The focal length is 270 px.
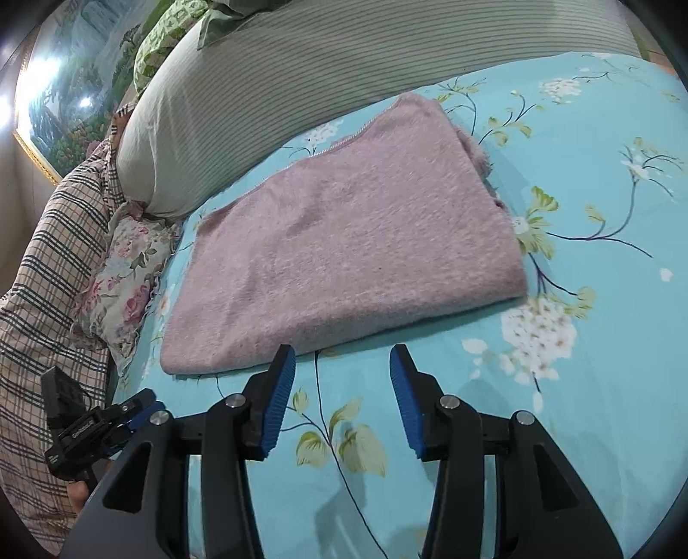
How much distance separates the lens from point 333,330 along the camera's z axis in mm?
185

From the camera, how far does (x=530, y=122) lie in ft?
0.60

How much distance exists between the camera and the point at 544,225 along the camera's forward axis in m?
0.14

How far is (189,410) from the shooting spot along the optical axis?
0.823 feet

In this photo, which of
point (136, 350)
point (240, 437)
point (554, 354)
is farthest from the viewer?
point (136, 350)

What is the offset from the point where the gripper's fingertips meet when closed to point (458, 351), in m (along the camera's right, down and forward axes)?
(0.068, 0.004, 0.013)

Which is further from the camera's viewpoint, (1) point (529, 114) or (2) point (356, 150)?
(2) point (356, 150)

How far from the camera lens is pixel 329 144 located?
38.0cm

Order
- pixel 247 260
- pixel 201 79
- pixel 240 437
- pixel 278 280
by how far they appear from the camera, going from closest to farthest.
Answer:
pixel 240 437 → pixel 278 280 → pixel 247 260 → pixel 201 79

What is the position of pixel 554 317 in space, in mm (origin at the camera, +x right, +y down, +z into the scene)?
(119, 19, 111)

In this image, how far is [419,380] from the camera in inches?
3.65

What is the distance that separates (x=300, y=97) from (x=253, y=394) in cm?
47.5

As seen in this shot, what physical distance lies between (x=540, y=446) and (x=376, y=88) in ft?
1.60

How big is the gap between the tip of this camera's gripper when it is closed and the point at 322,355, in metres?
0.09

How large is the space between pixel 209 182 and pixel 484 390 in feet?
2.12

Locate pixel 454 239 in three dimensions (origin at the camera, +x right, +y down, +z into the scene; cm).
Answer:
(7.2, -2.8, 15.6)

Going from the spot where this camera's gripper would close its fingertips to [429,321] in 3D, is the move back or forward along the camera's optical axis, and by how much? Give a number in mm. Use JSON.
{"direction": "forward", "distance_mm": 35}

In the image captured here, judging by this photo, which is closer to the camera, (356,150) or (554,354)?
(554,354)

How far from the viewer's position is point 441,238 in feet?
0.54

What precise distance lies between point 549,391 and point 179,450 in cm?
15.9

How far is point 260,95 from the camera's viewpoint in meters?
0.38

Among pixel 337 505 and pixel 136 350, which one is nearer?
pixel 337 505

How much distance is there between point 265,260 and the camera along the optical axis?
10.64 inches

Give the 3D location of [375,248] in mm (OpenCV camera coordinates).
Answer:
(26, -27, 198)

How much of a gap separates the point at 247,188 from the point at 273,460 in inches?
17.92

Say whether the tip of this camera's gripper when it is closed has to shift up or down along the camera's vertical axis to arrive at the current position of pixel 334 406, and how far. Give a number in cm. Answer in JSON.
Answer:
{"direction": "down", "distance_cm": 5.4}

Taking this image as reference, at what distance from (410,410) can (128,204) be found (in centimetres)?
87.7
